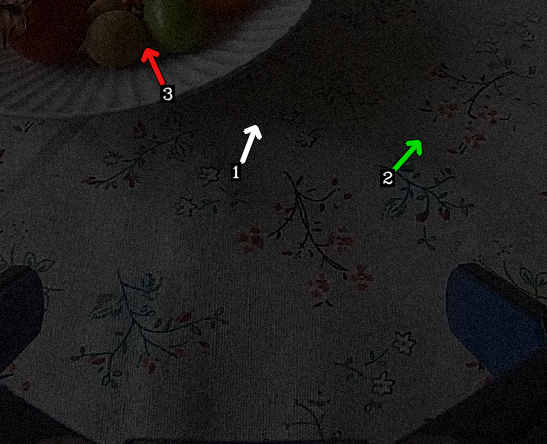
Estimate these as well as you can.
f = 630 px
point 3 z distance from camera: 256 mm
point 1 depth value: 267 mm
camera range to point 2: 268 mm
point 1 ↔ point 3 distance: 57 mm
